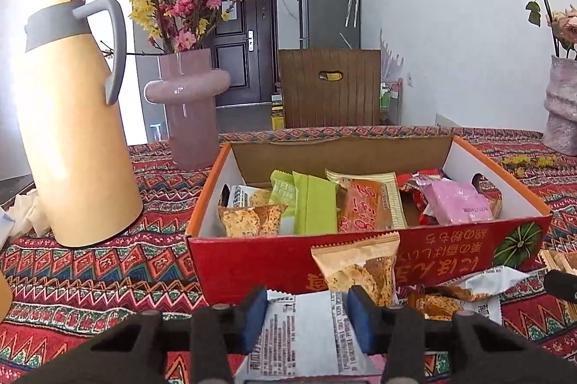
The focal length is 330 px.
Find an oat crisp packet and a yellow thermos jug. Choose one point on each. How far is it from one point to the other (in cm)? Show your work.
Oat crisp packet: pixel (241, 222), depth: about 26.5 cm
Yellow thermos jug: pixel (72, 132), depth: about 27.6 cm
Gap across the image: about 22.1 cm
Depth gap = 27.6 - 26.5 = 1.1 cm
Distance = sqrt(gap across the image^2 + depth gap^2) = sqrt(22.1^2 + 1.1^2) = 22.1 cm
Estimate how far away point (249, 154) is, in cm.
42.8
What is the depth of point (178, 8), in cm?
34.9
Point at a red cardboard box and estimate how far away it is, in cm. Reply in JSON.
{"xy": [437, 253], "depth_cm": 24.8}
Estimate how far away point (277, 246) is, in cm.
23.0
